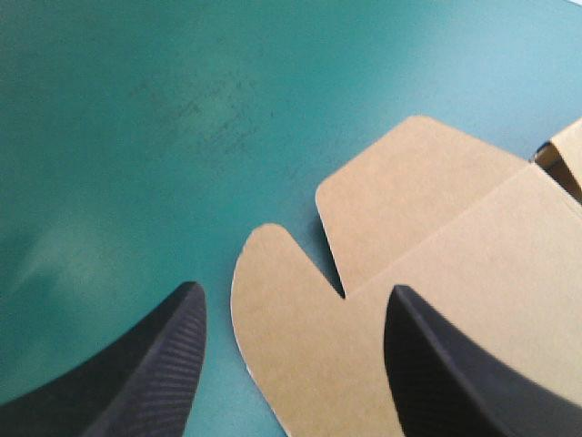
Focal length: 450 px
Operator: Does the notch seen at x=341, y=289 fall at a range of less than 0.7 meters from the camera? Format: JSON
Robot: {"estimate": true}
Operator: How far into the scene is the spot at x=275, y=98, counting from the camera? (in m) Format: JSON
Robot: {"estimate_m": 0.500}
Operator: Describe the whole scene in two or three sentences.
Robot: A piece of plain brown cardboard with rounded, flap-like edges lies on a smooth teal-green surface. Two dark, blurry gripper fingers reach in from the bottom of the view, and another bit of brown cardboard shows at the right edge.
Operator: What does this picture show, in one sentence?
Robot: It shows brown cardboard with flaps on a teal-green surface, seen from above a gripper's dark fingers.
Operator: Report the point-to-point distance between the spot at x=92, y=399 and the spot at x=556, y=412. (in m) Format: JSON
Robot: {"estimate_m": 0.069}
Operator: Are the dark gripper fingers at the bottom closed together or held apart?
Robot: Held apart
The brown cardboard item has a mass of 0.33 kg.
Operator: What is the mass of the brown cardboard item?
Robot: 0.33 kg
